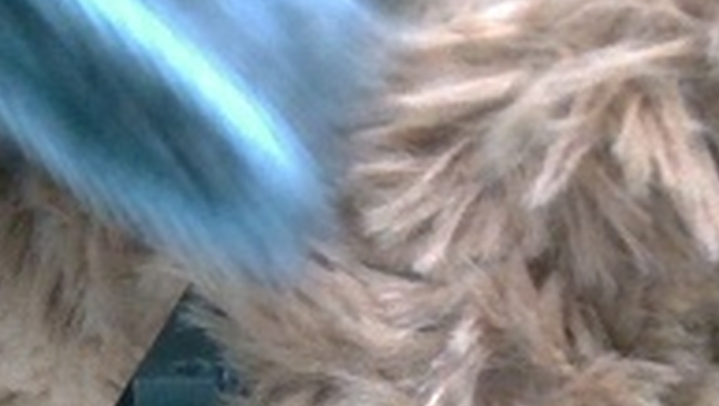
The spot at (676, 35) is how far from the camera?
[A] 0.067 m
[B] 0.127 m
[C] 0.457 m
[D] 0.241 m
[A]
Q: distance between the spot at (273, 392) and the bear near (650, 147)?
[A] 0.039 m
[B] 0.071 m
[A]
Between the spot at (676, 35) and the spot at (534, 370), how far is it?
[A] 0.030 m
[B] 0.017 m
[A]
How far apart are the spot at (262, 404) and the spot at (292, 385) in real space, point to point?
0.003 m
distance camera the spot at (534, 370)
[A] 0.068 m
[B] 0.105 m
[A]
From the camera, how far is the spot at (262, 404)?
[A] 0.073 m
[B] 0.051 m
[A]
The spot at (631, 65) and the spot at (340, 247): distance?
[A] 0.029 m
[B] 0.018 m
[A]
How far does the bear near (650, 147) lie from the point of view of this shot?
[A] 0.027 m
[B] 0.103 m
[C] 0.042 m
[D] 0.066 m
[D]
